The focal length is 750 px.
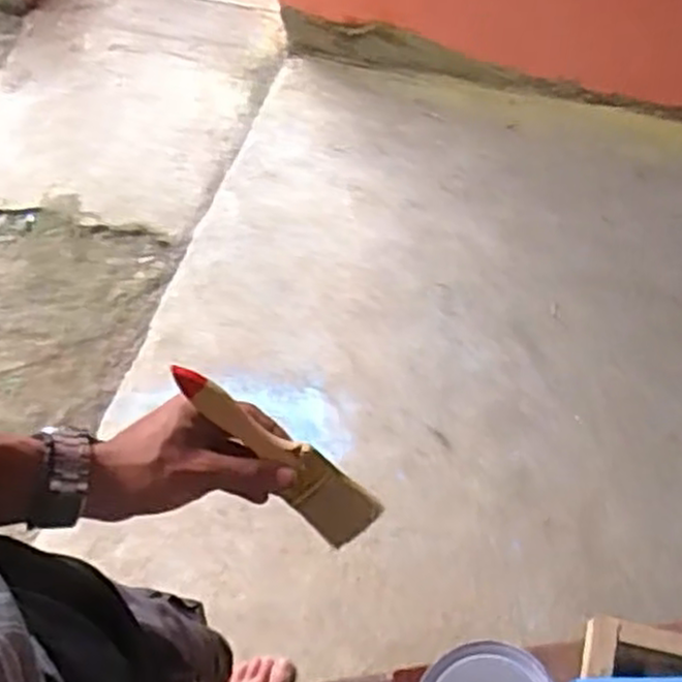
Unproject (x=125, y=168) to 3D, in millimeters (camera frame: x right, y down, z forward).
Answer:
(-452, -371, 1712)

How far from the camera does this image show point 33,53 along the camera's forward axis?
185.5cm

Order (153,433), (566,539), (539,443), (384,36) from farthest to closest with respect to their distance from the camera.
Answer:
(384,36) → (539,443) → (566,539) → (153,433)

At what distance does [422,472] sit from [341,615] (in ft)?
0.902

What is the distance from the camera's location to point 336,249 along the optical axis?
5.092 ft

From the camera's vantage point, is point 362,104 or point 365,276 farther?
point 362,104

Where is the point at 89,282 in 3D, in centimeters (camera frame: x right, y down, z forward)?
(-47.9, -11.4, 156.0)

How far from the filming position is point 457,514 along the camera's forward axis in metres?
1.215

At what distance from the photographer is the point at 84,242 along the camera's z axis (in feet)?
5.277

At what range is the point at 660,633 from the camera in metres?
0.579

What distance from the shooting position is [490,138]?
162.3cm

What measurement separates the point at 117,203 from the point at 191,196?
14.6cm

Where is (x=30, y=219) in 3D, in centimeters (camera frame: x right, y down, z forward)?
(-61.7, -24.7, 164.4)

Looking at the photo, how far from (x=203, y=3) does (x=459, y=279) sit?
0.952m

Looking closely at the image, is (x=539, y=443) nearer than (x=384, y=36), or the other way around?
(x=539, y=443)

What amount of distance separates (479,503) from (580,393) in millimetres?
280

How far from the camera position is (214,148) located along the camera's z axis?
171.5cm

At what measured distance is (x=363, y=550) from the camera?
48.79 inches

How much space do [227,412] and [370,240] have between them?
1.086 meters

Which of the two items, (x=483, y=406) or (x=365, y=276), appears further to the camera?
(x=365, y=276)

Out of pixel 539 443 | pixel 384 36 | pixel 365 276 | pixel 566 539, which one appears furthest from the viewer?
pixel 384 36

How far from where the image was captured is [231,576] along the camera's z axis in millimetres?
1215

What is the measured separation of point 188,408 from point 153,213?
1.197 m
